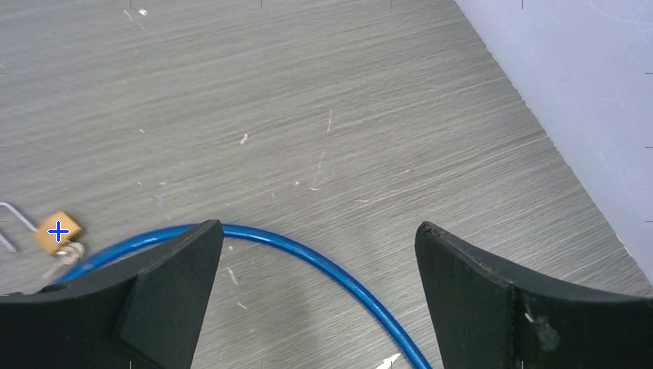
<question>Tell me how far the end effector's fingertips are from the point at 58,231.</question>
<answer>Roughly 0.254 m</answer>
